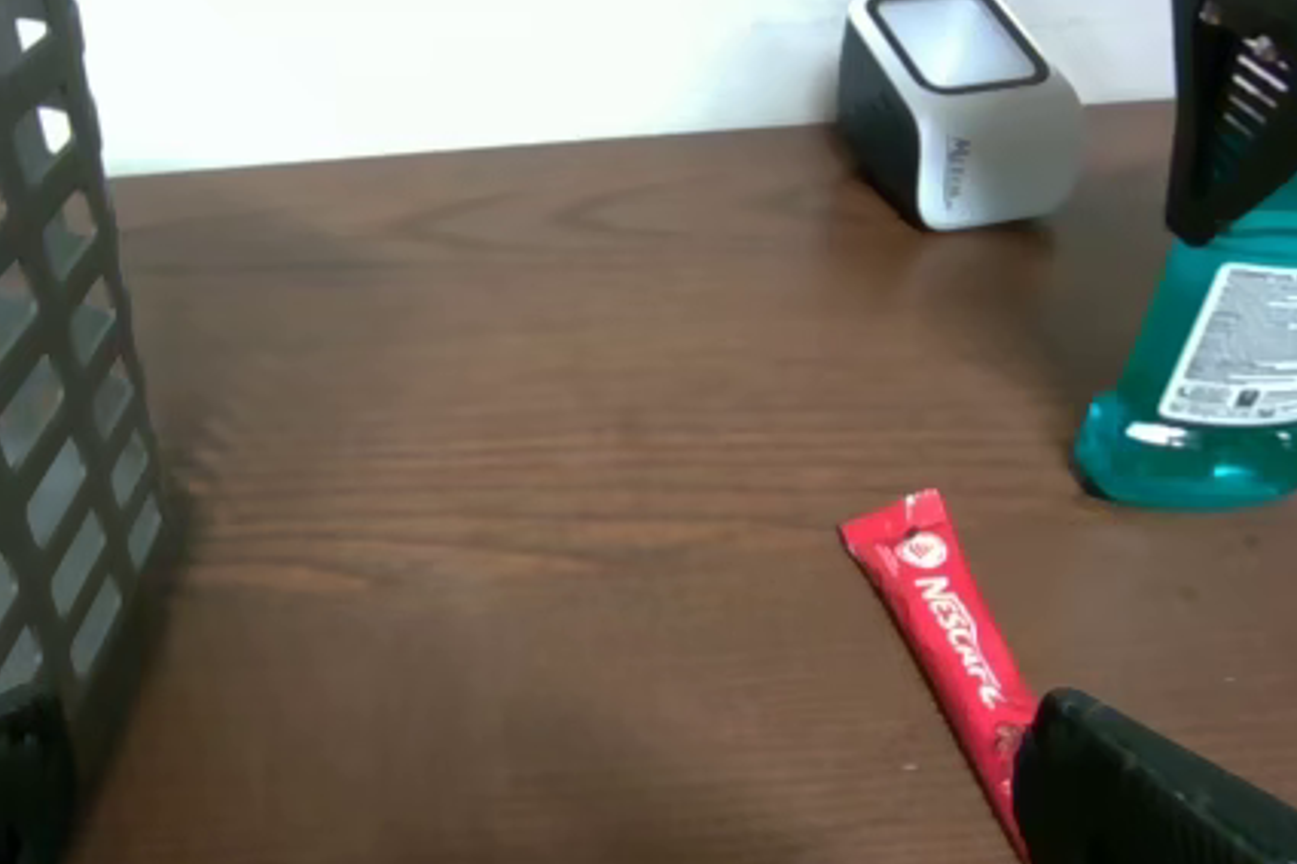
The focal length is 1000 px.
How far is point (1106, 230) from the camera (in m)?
0.49
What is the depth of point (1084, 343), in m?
0.42
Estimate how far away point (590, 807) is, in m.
0.26
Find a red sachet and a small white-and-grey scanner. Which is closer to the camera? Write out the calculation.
Red sachet: pixel (901, 541), depth ~ 31.3 cm
Small white-and-grey scanner: pixel (962, 117), depth ~ 45.3 cm
Compare the depths: 31.3 < 45.3
Closer: red sachet
